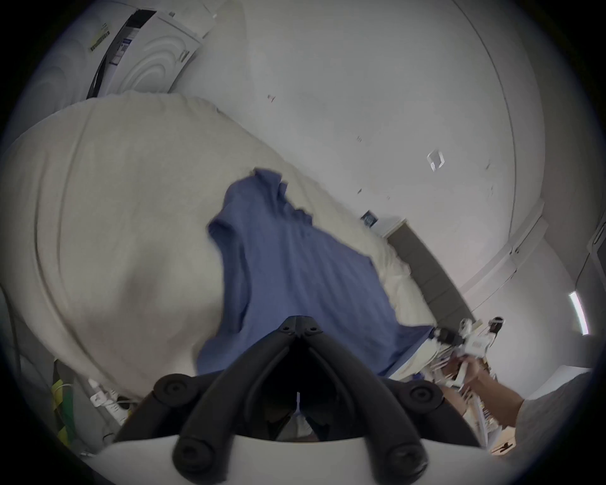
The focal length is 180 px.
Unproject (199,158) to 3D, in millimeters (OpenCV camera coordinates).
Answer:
(-241, -197, 339)

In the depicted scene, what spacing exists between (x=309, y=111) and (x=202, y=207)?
107.1 cm

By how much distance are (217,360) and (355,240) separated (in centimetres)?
76.1

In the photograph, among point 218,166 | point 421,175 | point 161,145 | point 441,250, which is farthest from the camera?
point 441,250

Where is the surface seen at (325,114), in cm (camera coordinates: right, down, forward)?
(14.8, -84.7, 97.5)

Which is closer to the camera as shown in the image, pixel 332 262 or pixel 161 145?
pixel 161 145

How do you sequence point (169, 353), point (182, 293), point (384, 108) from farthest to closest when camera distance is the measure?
point (384, 108)
point (182, 293)
point (169, 353)

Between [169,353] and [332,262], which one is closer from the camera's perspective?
[169,353]

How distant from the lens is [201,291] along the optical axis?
0.591ft

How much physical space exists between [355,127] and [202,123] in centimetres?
100.5

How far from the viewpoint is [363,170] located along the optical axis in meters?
1.281

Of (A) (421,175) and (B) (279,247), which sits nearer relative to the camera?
(B) (279,247)

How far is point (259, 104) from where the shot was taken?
882mm

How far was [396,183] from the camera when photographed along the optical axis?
54.37 inches

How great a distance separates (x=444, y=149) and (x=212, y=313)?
198.6 centimetres

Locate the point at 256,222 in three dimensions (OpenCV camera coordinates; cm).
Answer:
(-9.0, -3.9, 33.3)

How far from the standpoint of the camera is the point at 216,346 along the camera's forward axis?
148 mm

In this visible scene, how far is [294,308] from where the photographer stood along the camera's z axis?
0.263 meters

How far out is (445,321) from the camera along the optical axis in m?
0.891

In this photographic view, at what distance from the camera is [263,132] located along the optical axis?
1.006 metres

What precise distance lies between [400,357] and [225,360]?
446mm

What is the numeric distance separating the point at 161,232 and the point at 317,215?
52.2 cm

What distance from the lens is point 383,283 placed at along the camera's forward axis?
2.284 ft
